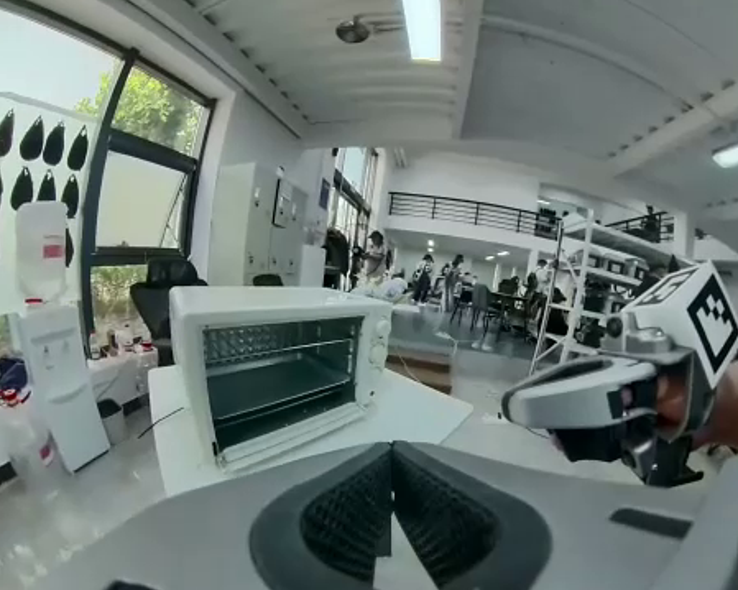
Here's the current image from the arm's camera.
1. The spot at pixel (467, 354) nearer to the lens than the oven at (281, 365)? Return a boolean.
false
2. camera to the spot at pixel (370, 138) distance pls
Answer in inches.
109.4 in
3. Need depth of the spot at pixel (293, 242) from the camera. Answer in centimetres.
252.2 cm
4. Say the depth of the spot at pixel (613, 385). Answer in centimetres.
10.5 cm
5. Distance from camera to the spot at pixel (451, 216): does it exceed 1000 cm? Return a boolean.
false
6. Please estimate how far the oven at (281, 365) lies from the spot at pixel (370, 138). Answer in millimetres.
2994 mm
